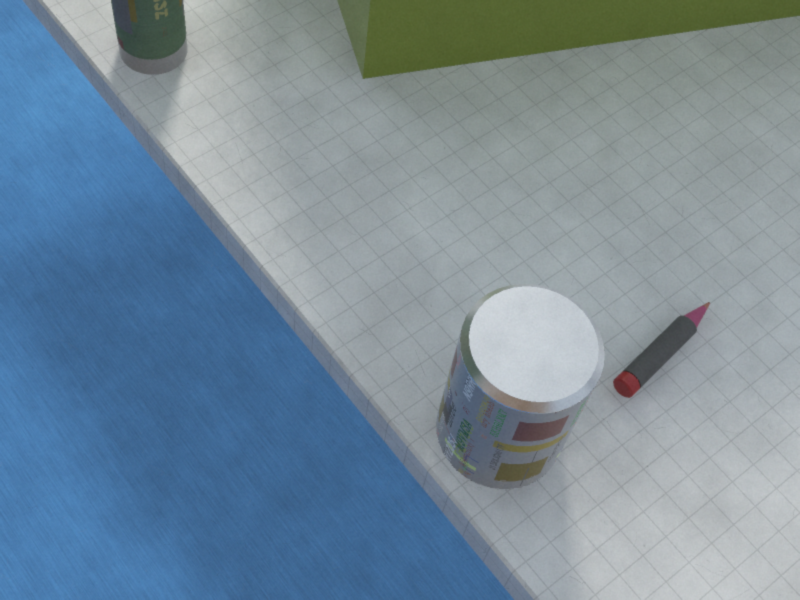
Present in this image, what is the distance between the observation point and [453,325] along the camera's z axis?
717 mm

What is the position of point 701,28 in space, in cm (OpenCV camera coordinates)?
(22.2, -20.0, 86.3)

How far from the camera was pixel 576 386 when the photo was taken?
0.579m

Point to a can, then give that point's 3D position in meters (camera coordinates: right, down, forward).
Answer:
[517,384], at (0.058, 0.042, 0.577)

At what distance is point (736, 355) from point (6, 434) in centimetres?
87.9

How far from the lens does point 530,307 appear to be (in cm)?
60.0

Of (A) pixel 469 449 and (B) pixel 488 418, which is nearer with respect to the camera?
(B) pixel 488 418

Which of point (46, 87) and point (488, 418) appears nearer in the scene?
point (488, 418)

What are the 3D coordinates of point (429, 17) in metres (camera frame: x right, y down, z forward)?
(0.019, -0.187, 0.775)

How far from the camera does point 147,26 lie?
756 millimetres

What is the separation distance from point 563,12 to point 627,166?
0.116 m

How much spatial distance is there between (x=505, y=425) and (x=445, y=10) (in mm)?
313

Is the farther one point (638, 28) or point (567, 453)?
point (638, 28)

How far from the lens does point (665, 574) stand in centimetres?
64.9

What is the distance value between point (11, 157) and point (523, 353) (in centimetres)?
109.0

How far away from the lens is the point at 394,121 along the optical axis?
794 mm

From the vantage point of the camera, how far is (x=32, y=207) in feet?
4.801

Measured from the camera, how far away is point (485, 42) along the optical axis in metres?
0.812
